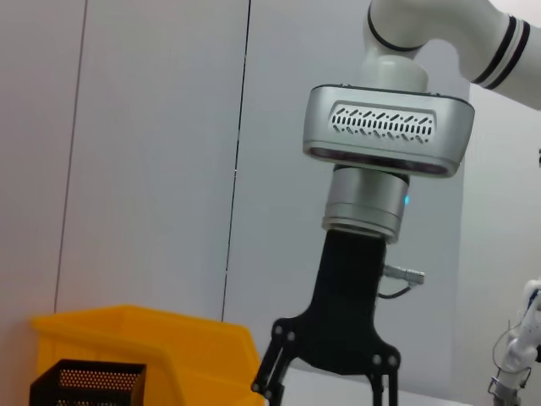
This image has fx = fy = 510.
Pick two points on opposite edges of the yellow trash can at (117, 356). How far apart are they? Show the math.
Actual size ≈ 22.7 cm
Opposite edges: (39, 356), (257, 356)
Apparent size = 257 - 39 = 218 px
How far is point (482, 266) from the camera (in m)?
2.391
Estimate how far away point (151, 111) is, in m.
0.733
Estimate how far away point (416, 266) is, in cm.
84.2
